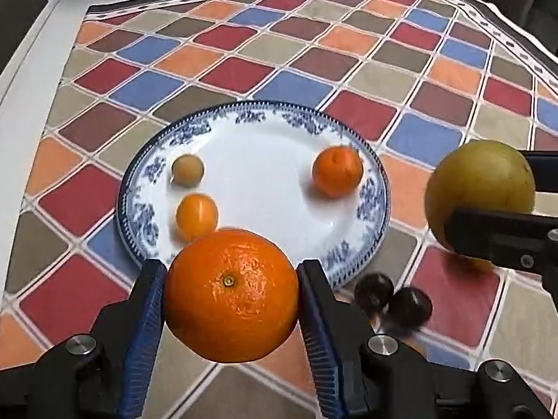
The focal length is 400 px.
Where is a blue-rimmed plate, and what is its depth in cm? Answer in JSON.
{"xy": [356, 225], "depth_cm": 28.9}
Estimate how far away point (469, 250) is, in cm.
12.5
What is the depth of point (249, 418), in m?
0.206
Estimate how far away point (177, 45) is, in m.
0.537
